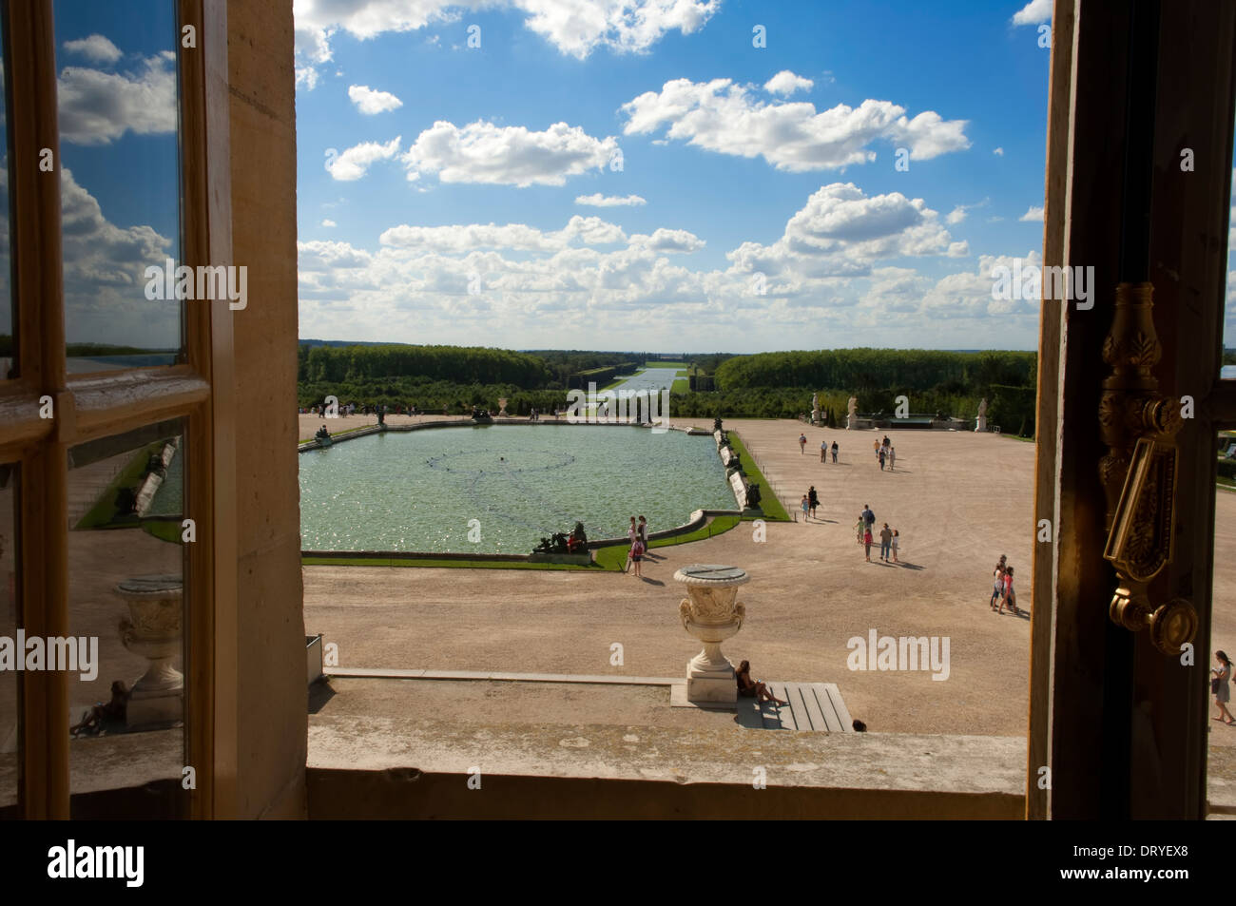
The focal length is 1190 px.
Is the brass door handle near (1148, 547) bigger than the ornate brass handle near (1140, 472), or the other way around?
ornate brass handle
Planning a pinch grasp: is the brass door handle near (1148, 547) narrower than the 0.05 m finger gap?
no
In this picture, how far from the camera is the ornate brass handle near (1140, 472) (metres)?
1.42
